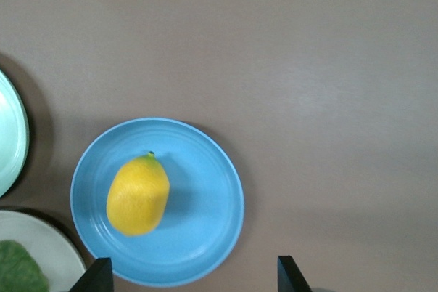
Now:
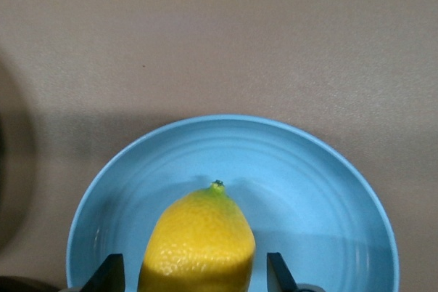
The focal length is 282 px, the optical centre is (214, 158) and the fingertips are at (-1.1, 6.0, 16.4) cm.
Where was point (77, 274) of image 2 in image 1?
[76, 204]
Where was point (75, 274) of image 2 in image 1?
[75, 204]
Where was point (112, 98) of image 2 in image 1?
[98, 106]
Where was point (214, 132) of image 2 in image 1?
[152, 126]
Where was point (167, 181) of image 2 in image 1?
[127, 153]
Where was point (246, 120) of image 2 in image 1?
[167, 121]
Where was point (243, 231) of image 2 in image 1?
[160, 175]
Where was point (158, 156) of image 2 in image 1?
[122, 138]
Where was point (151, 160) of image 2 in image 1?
[118, 140]
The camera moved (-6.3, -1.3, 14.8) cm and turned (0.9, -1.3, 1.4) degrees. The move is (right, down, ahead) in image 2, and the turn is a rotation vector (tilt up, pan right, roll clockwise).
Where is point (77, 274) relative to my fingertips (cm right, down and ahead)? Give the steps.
Same point in image 1: (76, 204)
Lens distortion: small
With the camera's turn undone = (76, 204) rotated by (-0.9, 1.3, -1.4) degrees = (85, 211)
Shift in y = 211 − 274 = -63 px
Pixels from centre = 211 − 158 = 53 px
Depth = (focal length × move down − pixels from centre × move ahead) / shift = (282 × (-1.3) − 53 × 14.8) / (-63) = (-366.6 − 784.4) / (-63) = -1151 / (-63) = 18.3 cm
Right of the camera = (x − centre x) × depth / focal length = (77 − 214) × 18.3 / 282 = -8.9 cm
Down from the camera = (y − centre y) × depth / focal length = (274 − 158) × 18.3 / 282 = 7.5 cm
From the fingertips = (right, down, depth) − fingertips = (-8.9, 7.5, 18.3) − (-1.1, 6.0, 16.4) = (-7.8, 1.5, 1.9) cm
Between the fingers? no
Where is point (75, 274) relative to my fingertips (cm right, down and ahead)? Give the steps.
Same point in image 1: (75, 204)
Lens distortion: small
With the camera's turn undone = (75, 204) rotated by (-0.9, 1.3, -1.4) degrees = (84, 211)
Shift in y = 211 − 274 = -63 px
Pixels from centre = 211 − 158 = 53 px
Depth = (focal length × move down − pixels from centre × move ahead) / shift = (282 × (-1.3) − 53 × 14.8) / (-63) = (-366.6 − 784.4) / (-63) = -1151 / (-63) = 18.3 cm
Right of the camera ≈ -9.2 cm
Down from the camera ≈ 7.7 cm
From the fingertips = (right, down, depth) − fingertips = (-9.2, 7.7, 18.3) − (-1.1, 6.0, 16.4) = (-8.1, 1.7, 1.9) cm
Between the fingers? no
